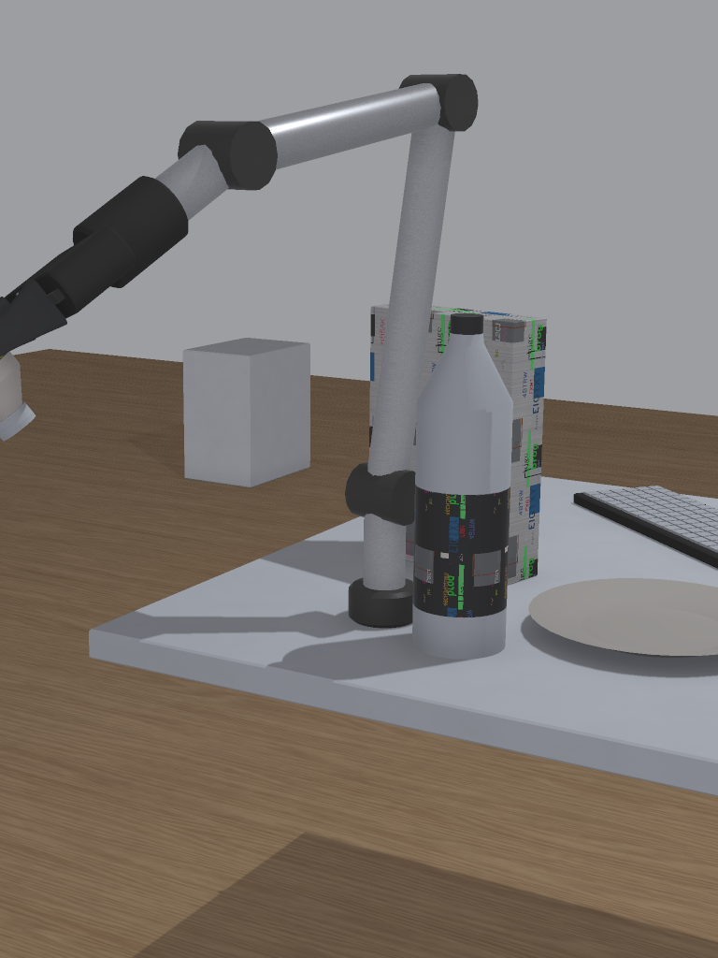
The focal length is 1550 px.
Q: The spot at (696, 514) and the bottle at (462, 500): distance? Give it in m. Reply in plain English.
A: Somewhere around 0.61 m.
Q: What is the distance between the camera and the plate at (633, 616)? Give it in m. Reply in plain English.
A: The depth is 1.54 m.
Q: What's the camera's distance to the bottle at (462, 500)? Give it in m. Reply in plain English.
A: Looks like 1.39 m.
